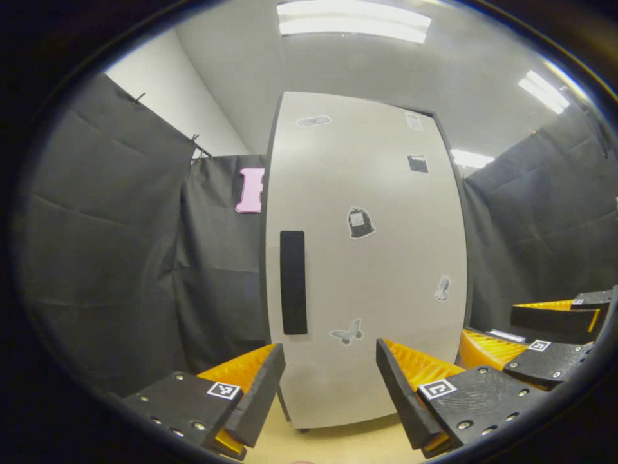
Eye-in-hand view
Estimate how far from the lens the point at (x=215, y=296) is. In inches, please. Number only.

35.2

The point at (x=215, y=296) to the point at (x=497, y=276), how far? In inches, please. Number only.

63.1

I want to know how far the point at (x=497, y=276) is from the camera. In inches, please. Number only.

32.5

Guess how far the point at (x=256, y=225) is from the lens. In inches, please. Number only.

41.1

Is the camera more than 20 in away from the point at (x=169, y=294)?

Yes.

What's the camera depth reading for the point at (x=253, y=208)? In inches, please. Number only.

42.4

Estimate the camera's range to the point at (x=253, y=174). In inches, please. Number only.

45.3

